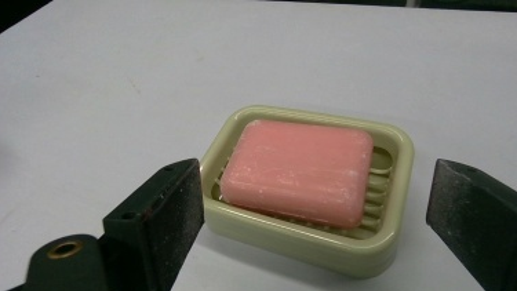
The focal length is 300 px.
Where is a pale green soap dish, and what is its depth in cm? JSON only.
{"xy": [355, 251], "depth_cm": 14.1}
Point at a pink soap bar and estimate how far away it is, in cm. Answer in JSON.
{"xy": [295, 175], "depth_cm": 15.3}
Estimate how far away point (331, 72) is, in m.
0.268
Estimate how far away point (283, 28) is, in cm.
32.4
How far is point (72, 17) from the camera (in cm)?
43.7
